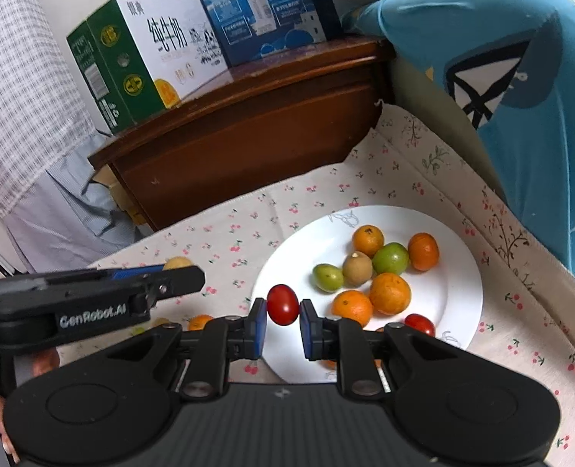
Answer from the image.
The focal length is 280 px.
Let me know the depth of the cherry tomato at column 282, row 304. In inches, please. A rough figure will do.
6 in.
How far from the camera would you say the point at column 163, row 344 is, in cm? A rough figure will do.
8 cm.
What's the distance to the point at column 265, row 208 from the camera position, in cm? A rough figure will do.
39 cm.
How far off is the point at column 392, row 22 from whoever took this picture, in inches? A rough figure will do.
10 in.
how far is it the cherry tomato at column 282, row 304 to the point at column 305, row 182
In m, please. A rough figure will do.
0.28 m.
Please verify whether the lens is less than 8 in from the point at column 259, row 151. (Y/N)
N.
